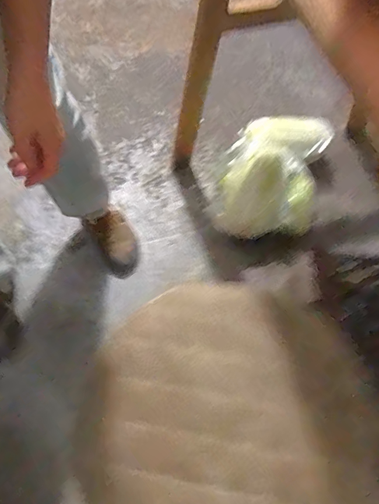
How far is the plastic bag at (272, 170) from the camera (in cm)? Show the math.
Opposite edges: (265, 116), (265, 234)
Physical size ≈ 31.4 cm
Size in the image = 234 - 116 = 118 px
Focal length ≈ 400 px
Distance from the camera = focal length * physical size / size in the image = 400 * 31.4 / 118 = 106.4 cm
